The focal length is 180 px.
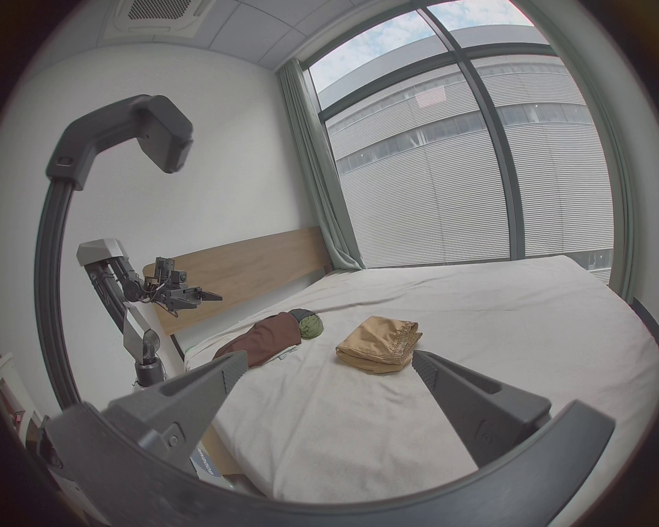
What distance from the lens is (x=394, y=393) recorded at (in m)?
0.366

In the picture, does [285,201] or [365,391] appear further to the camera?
[285,201]

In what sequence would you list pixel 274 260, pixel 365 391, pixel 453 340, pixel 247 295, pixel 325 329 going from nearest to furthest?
pixel 365 391 < pixel 453 340 < pixel 325 329 < pixel 247 295 < pixel 274 260

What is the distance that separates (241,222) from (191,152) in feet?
2.026

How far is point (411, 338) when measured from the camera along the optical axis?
1.639ft

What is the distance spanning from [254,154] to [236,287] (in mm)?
1089

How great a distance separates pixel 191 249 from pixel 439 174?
70.12 inches

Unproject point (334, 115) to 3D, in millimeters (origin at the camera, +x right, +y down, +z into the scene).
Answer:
(57, -1497, 1472)

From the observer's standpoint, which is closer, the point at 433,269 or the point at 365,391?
the point at 365,391

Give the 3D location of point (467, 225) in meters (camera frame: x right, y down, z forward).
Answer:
(1.037, -0.285, 1.106)

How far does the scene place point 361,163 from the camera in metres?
1.449

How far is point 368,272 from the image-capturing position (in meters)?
1.479

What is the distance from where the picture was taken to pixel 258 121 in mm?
1306

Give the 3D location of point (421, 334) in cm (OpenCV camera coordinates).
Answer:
(29.6, 22.5, 50.8)

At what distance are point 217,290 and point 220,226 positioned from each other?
42.0 cm

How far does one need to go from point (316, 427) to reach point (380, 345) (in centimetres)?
28.7

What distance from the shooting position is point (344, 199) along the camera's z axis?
5.016ft

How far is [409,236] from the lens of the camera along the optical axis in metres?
1.374

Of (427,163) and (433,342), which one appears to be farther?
(427,163)

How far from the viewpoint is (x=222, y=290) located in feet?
3.255

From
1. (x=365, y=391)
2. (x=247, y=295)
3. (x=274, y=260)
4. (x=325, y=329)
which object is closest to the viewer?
(x=365, y=391)

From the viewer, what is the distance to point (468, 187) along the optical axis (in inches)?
40.85

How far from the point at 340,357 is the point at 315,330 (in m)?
0.223
